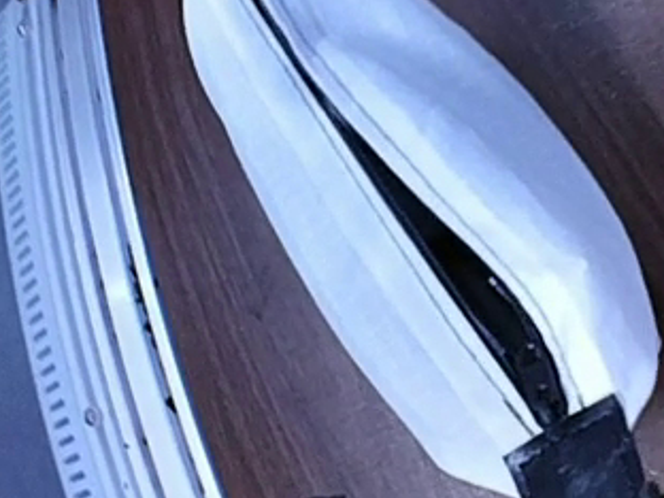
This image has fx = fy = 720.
Query: Let me know whether the spot at pixel column 194, row 437 is farther from the camera than 20cm.
Result: yes
Query: Let me know whether the spot at pixel column 399, row 69 is farther from the camera than 10cm.
Result: yes
Query: Let me know whether the spot at pixel column 635, row 337 is farther from the camera than 9cm.
Result: yes
Query: Let me know whether the spot at pixel column 573, row 422 is farther from the camera than 7cm.
Result: yes
Query: Let me know whether the spot at pixel column 654, row 45 is farther from the camera than 10cm.
Result: yes
Query: Let me know whether the spot at pixel column 101, row 43 is farther from the camera than 24cm.
Result: yes
